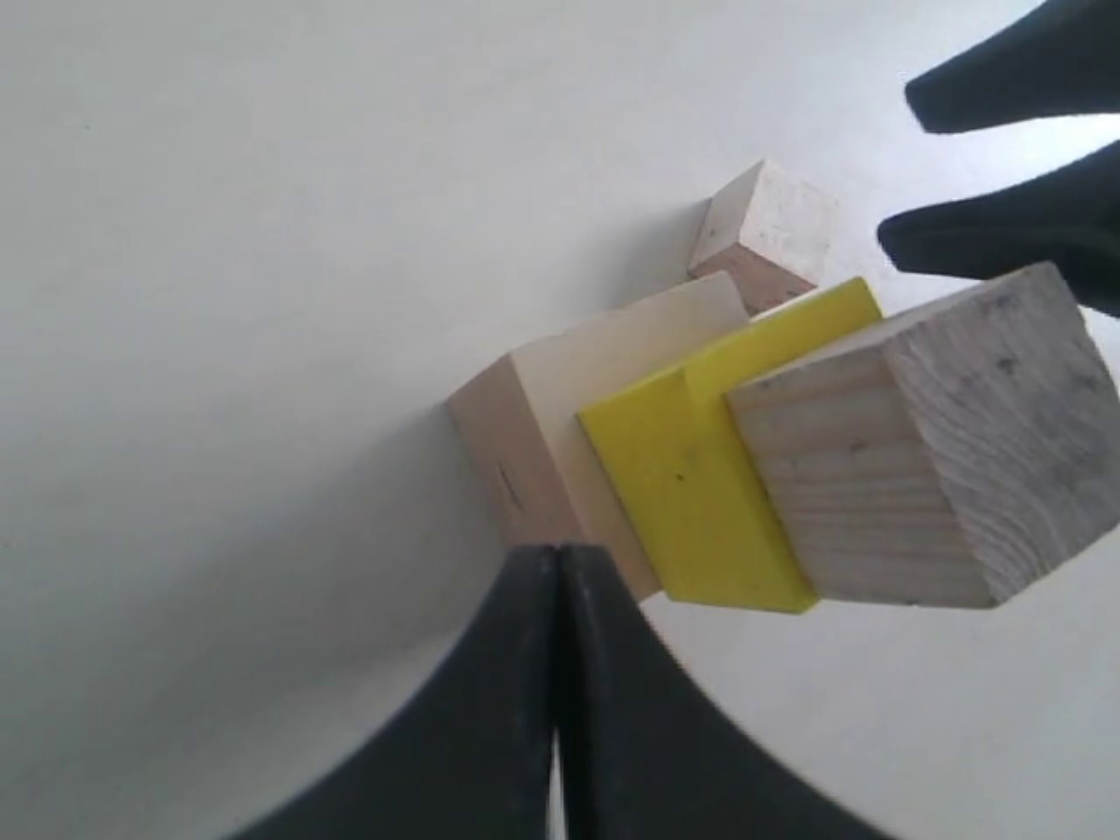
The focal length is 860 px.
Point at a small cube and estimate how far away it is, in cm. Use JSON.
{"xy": [767, 231], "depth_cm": 33.0}
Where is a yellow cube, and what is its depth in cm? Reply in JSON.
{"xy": [671, 450], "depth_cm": 20.5}
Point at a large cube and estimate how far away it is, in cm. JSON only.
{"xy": [534, 459], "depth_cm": 25.0}
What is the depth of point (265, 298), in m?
0.299
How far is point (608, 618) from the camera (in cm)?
9.4
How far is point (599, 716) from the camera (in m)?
0.076
